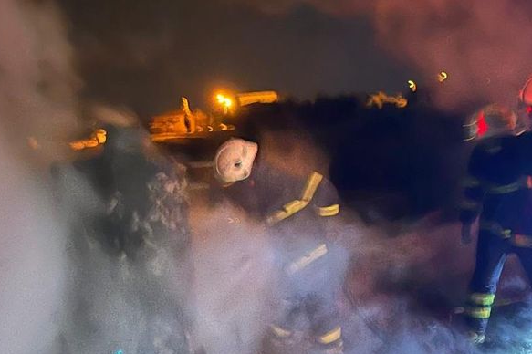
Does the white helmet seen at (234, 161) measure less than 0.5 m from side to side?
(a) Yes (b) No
(a) Yes

